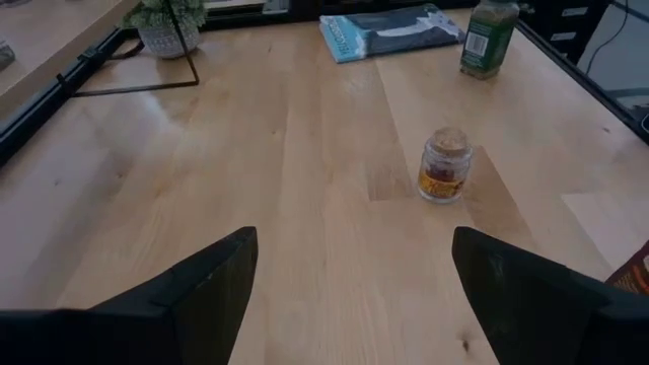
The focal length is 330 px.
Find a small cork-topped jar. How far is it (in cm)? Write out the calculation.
Position in the image: (447, 155)
Opposite edges: (437, 202), (452, 128)
Span in pixels = sqrt((452 - 437)^2 + (202 - 128)^2) = 76 px
Real span ≈ 6.5 cm
Depth = focal length * real span / span in pixels = 330 * 6.5 / 76 = 28.2 cm
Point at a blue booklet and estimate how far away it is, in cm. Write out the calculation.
Position in the image: (363, 35)
Opposite edges: (325, 40), (454, 25)
Span in pixels = sqrt((454 - 325)^2 + (40 - 25)^2) = 130 px
Real span ≈ 21.6 cm
Depth = focal length * real span / span in pixels = 330 * 21.6 / 130 = 54.8 cm
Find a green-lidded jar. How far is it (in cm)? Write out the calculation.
Position in the image: (494, 15)
Opposite edges: (467, 29), (508, 43)
Span in pixels = sqrt((508 - 467)^2 + (43 - 29)^2) = 43 px
Real span ≈ 5.4 cm
Depth = focal length * real span / span in pixels = 330 * 5.4 / 43 = 41.4 cm
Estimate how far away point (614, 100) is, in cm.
37.1
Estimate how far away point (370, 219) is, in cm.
28.5
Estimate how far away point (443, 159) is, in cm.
26.4
